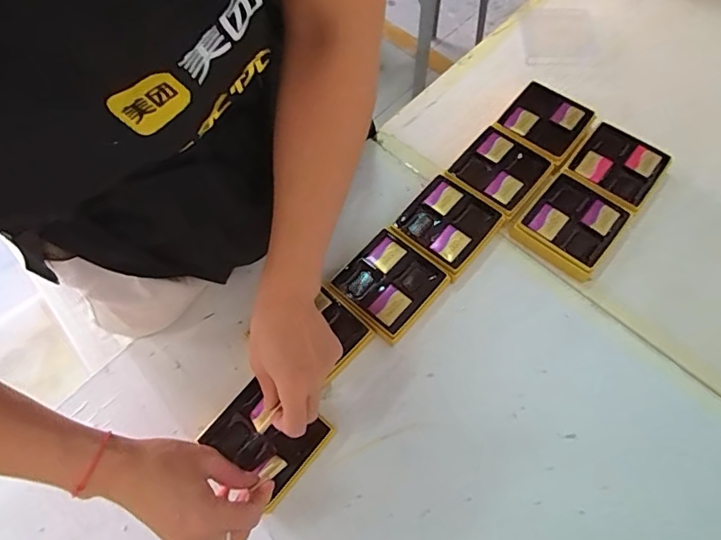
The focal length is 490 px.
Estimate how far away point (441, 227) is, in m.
0.551
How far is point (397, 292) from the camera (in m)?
0.529
